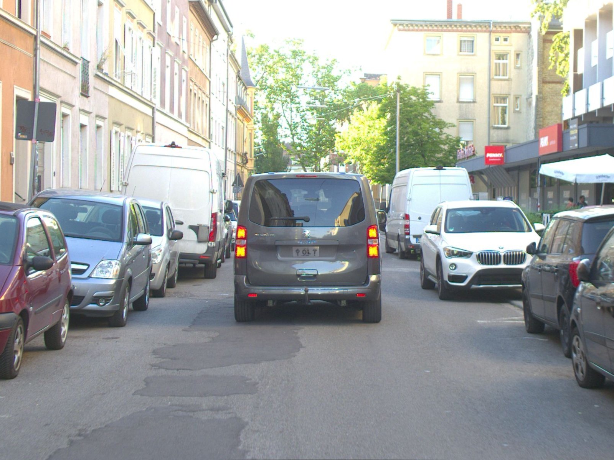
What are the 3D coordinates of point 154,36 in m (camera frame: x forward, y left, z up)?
(46.12, 5.35, 6.73)

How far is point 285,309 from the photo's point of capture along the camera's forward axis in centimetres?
1615

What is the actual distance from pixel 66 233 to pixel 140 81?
30668mm

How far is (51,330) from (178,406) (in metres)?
2.84

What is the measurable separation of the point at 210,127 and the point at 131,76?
89.9ft

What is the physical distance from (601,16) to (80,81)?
169 ft

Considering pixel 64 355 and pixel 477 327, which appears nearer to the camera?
pixel 64 355

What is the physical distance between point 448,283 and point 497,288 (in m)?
1.14

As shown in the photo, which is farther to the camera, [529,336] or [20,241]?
[529,336]

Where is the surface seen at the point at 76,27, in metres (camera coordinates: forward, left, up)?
(32.89, 5.74, 5.04)

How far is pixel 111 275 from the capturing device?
15704 mm

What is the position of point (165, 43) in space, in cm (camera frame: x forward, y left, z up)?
(4882, 526, 687)

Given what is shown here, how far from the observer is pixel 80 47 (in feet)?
108

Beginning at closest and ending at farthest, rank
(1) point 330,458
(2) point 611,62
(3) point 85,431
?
1. (1) point 330,458
2. (3) point 85,431
3. (2) point 611,62

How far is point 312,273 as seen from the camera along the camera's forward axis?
1561 centimetres

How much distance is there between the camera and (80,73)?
1284 inches

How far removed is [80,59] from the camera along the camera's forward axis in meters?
32.5

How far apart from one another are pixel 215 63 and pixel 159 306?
51816 millimetres

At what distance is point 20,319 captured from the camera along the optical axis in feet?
35.8

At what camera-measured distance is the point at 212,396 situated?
10512 millimetres

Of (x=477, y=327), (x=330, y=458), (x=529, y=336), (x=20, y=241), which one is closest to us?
(x=330, y=458)

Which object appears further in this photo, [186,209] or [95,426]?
[186,209]

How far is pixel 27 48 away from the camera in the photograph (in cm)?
2702
